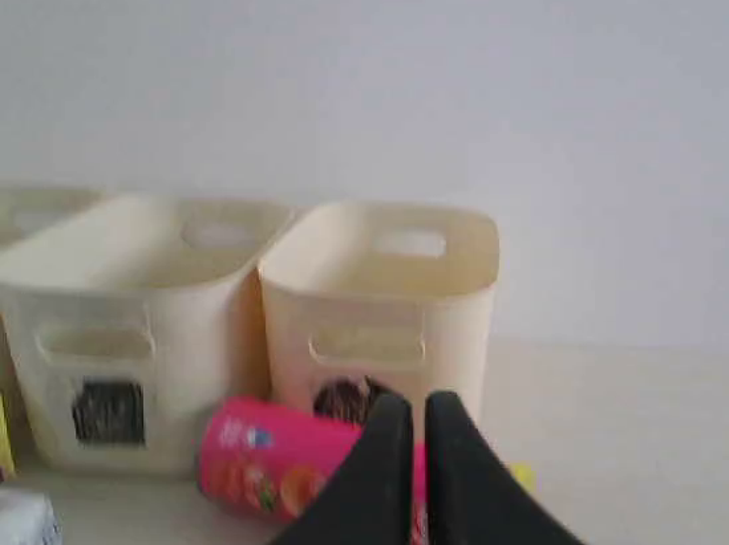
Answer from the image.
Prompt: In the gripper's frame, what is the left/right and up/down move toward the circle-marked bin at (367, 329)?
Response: 33 mm to the left and 121 mm down

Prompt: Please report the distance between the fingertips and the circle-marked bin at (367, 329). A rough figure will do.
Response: roughly 315 mm

